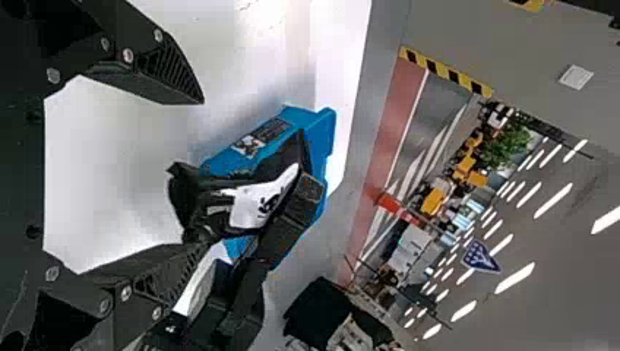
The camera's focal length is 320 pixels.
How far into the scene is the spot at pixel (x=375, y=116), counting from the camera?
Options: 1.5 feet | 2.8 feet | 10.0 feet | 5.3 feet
10.0 feet
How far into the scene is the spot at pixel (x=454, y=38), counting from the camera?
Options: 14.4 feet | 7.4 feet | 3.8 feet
7.4 feet
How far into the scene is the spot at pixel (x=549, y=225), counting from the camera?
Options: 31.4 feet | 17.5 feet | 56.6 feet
17.5 feet
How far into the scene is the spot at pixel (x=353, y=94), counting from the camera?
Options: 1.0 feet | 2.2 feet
2.2 feet
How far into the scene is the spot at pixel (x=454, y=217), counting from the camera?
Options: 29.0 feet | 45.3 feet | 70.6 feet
29.0 feet
